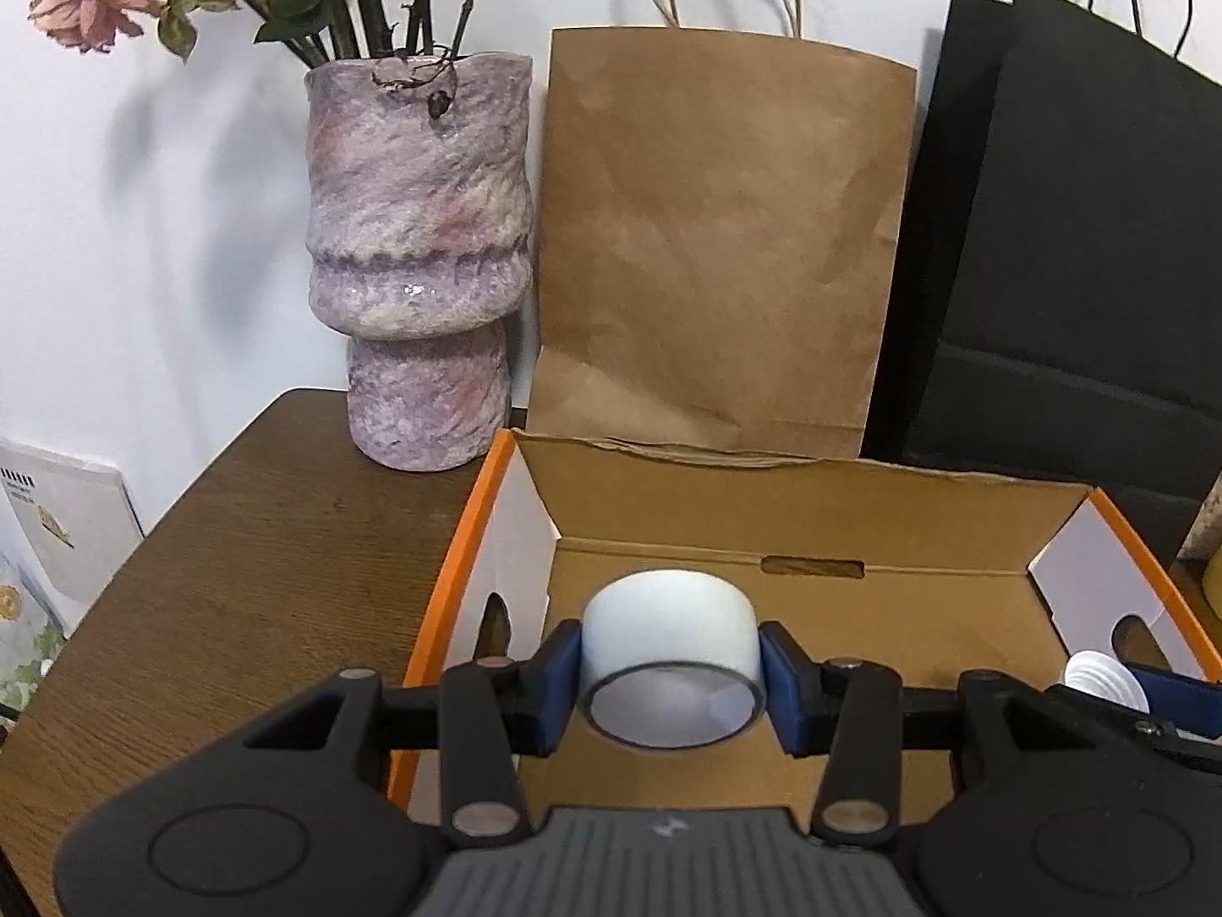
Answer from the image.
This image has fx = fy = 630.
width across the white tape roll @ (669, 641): 3.8 cm
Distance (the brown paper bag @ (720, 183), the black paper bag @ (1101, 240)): 20.6 cm
